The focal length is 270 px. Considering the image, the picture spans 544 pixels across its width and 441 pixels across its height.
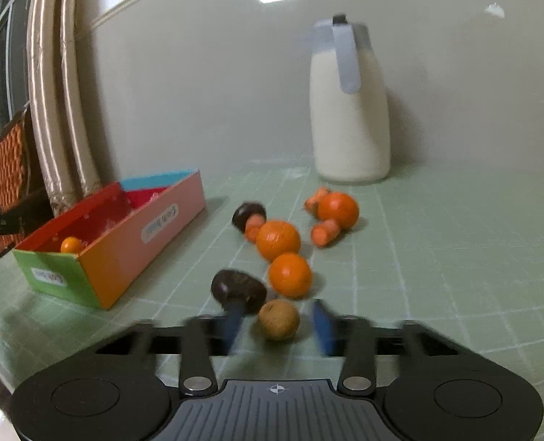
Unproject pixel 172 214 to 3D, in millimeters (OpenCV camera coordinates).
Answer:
(-117, -8, 307)

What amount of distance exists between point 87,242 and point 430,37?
2.326 ft

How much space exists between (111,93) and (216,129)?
36.6cm

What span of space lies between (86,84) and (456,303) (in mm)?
971

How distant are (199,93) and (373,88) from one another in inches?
15.43

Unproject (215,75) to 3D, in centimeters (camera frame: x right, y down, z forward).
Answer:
(-12.5, -32.4, 53.5)

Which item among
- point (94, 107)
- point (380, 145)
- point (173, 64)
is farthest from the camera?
point (94, 107)

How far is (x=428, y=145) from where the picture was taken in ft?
1.563

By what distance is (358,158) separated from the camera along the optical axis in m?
0.386

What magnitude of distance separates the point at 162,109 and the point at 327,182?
451mm

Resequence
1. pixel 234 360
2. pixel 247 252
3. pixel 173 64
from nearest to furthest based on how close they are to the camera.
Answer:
1. pixel 234 360
2. pixel 247 252
3. pixel 173 64

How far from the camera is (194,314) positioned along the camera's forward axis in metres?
0.186

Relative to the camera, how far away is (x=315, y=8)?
42.2 cm

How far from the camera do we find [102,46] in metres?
0.556

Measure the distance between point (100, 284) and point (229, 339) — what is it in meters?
0.165

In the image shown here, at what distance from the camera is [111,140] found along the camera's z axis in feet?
2.214

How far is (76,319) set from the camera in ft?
0.598

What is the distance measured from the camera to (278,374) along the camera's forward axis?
13.1 centimetres

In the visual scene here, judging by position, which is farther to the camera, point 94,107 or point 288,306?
point 94,107

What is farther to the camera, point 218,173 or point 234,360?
point 218,173

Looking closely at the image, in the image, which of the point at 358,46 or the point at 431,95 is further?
the point at 431,95

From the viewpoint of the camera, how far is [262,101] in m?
0.537

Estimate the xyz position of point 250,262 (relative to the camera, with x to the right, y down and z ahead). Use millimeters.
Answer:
(-20, 38, 245)
